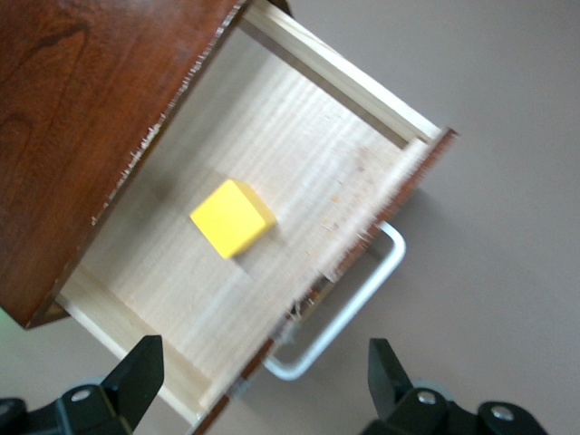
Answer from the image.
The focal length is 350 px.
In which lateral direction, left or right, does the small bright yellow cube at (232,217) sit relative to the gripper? To center on the small bright yellow cube at (232,217), the arm must translate left.
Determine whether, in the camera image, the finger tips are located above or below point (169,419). The finger tips appear above point (169,419) in the camera image.
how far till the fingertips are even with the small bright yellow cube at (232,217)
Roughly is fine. In the gripper's forward direction, the gap from the tips to the small bright yellow cube at (232,217) measures 14 centimetres.
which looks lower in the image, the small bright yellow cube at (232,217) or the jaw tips The jaw tips are lower in the image.
